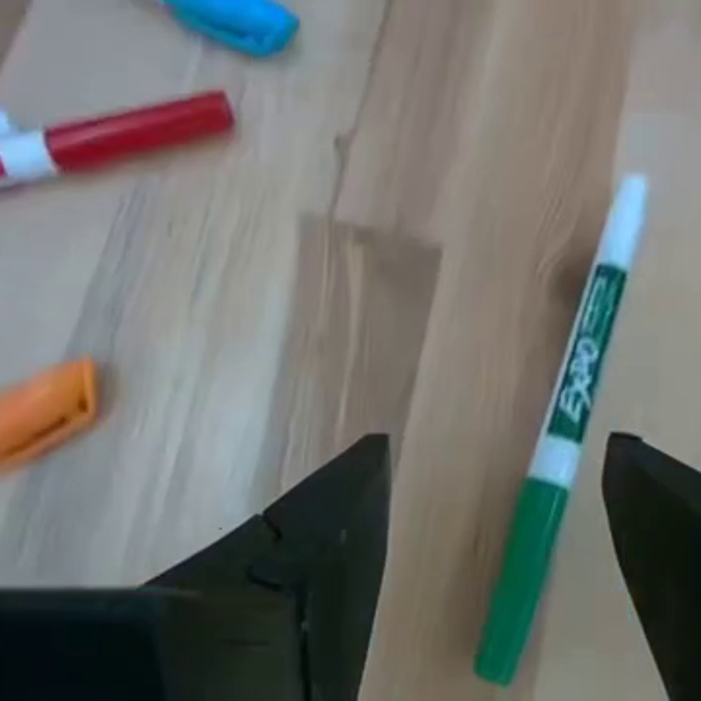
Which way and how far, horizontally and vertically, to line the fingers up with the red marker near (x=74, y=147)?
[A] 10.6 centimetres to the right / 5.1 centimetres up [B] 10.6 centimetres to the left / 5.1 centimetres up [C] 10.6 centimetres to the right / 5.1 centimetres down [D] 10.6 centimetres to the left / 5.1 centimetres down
B
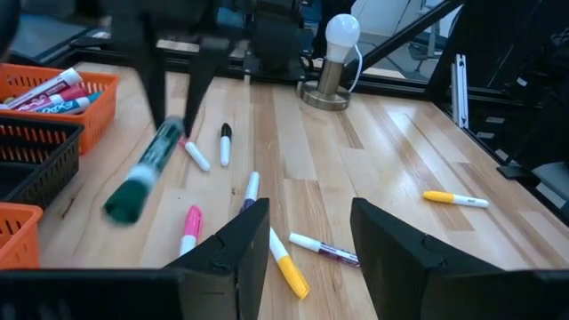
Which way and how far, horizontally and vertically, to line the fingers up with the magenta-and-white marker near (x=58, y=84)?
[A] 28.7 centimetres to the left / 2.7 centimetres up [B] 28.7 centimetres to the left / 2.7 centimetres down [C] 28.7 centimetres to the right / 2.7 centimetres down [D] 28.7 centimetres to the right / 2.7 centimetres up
A
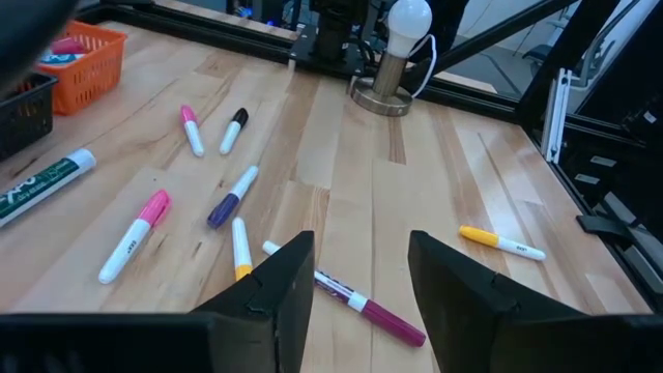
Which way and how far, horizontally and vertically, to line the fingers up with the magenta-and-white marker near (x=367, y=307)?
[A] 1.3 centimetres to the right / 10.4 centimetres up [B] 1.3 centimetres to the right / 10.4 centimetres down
B
